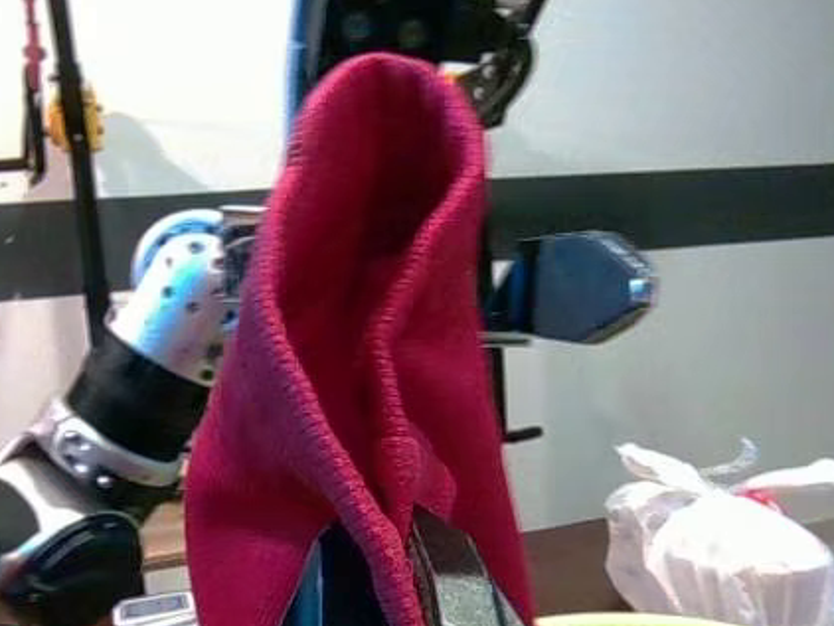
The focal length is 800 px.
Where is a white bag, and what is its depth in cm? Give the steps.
Location: (724, 555)
Endpoints: (608, 538), (833, 555)
Apparent size = sqrt((833 - 608)^2 + (555 - 538)^2) = 226 px
Physical size ≈ 18.9 cm
Distance from the camera = focal length * physical size / apparent size = 800 * 18.9 / 226 = 66.9 cm
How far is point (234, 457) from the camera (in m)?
0.12
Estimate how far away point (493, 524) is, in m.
0.12
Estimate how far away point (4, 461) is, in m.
0.35
